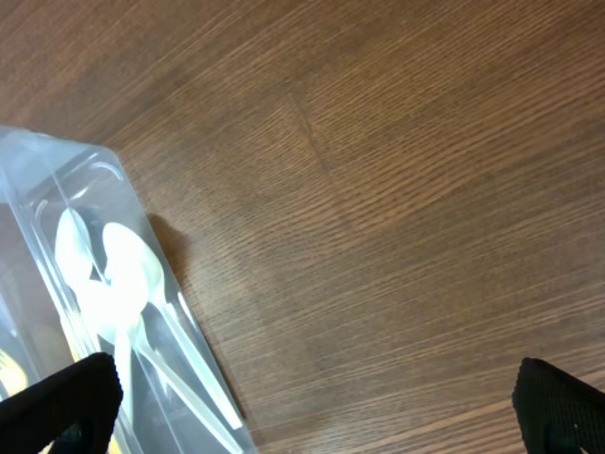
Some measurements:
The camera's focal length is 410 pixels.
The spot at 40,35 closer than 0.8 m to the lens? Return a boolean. True
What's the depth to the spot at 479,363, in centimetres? Approx. 23.2 cm
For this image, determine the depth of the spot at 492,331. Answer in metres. Approx. 0.228 m
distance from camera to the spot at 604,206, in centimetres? Approx. 20.5 cm
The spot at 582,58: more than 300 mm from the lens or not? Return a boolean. False
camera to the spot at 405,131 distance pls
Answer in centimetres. Approx. 23.5 cm
